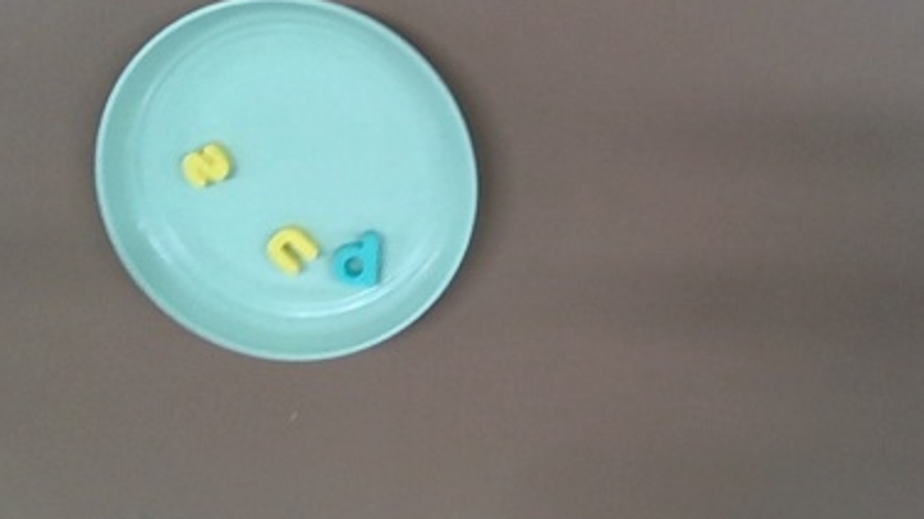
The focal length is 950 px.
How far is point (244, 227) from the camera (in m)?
0.527
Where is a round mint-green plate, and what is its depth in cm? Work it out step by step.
Location: (342, 134)
Edges: (97, 177), (475, 177)
Apparent span = 475 - 97 = 378 px
Real span: about 19.8 cm
Distance = focal length * real span / apparent span = 950 * 19.8 / 378 = 49.8 cm
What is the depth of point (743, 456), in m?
0.578
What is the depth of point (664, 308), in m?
0.548
